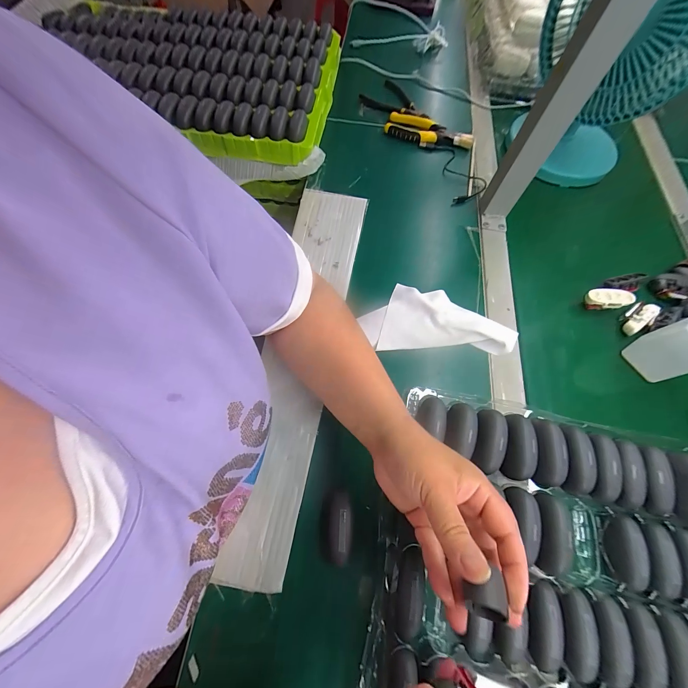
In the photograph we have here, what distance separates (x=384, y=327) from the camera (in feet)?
1.316

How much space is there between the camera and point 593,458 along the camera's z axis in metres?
0.305

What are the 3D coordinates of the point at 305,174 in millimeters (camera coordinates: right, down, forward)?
(-66, -289, 493)

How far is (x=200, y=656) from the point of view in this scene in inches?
10.50

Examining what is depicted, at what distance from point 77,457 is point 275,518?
0.696 feet

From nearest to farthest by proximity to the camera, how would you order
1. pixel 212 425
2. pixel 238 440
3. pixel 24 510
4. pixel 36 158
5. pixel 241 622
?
pixel 36 158 < pixel 24 510 < pixel 212 425 < pixel 238 440 < pixel 241 622

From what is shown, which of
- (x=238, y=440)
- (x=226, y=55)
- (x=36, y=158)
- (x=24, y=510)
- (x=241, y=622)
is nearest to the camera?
(x=36, y=158)

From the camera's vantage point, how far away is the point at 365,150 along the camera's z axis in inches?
24.24

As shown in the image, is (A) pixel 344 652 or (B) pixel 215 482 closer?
(B) pixel 215 482

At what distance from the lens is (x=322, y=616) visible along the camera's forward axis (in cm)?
28.1

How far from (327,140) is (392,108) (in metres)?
0.142

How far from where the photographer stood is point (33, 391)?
0.428ft

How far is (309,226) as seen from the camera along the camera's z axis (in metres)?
0.466

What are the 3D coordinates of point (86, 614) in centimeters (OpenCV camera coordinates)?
(-14.7, 15.4, 16.5)

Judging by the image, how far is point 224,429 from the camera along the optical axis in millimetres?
232

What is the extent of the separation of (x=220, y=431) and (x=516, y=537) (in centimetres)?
23.4

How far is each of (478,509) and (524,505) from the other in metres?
0.101

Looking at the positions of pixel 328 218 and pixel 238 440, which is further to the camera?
pixel 328 218

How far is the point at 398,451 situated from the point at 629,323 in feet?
1.335

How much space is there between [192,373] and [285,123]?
0.486 m

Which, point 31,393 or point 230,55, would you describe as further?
point 230,55

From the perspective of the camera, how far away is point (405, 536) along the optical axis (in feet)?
0.958

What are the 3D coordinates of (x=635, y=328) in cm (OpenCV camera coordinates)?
(40.3, -2.2, 40.1)
